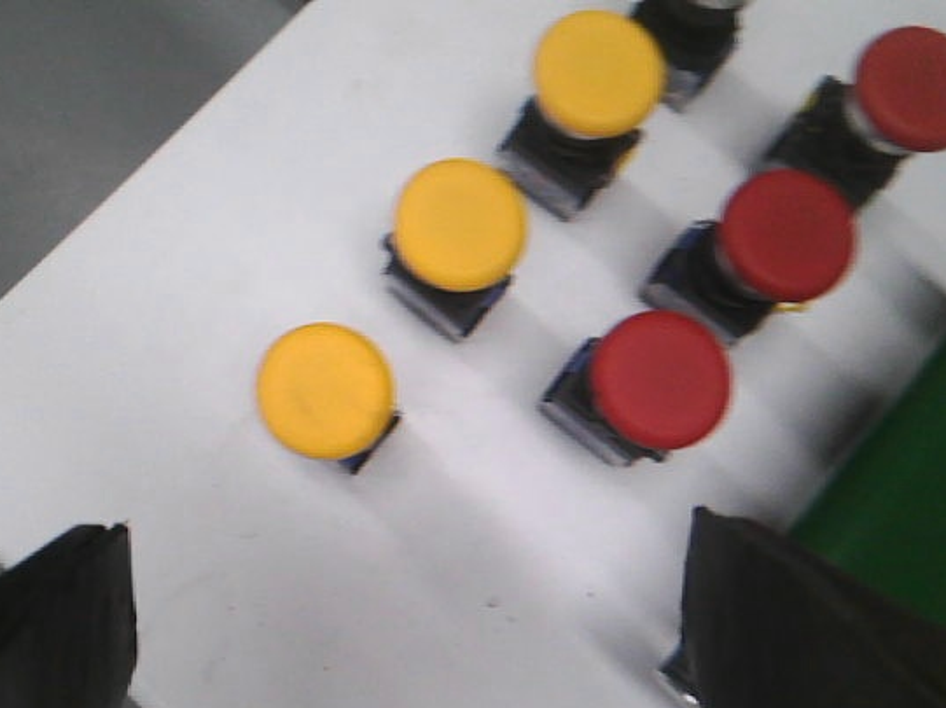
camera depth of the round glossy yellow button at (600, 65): 9.7 inches
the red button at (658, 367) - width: 1.5 inches
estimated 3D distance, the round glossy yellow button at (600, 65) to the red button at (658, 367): 3.5 inches
